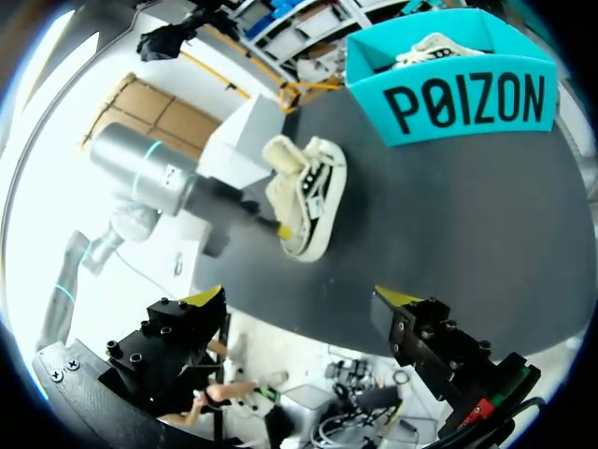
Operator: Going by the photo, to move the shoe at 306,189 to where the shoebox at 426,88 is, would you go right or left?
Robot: Right
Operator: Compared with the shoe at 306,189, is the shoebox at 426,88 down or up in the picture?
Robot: Up
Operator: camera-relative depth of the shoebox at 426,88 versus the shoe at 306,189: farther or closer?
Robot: Closer
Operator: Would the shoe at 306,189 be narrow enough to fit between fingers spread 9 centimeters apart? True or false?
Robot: False
